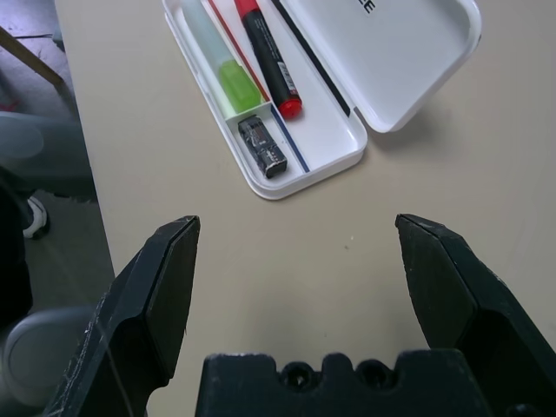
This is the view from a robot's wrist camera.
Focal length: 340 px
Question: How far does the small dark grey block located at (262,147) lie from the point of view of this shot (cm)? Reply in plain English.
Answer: Looking through the camera, the small dark grey block located at (262,147) is about 23.4 centimetres away.

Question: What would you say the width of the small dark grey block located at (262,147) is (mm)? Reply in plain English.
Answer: A gripper closing on the small dark grey block located at (262,147) needs an opening of about 18 millimetres.

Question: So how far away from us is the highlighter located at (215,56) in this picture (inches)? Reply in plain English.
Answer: Along the camera's viewing axis, the highlighter located at (215,56) is 10.3 inches out.

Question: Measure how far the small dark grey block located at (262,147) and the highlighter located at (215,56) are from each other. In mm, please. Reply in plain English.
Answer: The Euclidean distance from the small dark grey block located at (262,147) to the highlighter located at (215,56) measures 87 millimetres.

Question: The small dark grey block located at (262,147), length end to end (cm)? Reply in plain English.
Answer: The object referred to as the small dark grey block located at (262,147) is roughly 4.6 centimetres long.

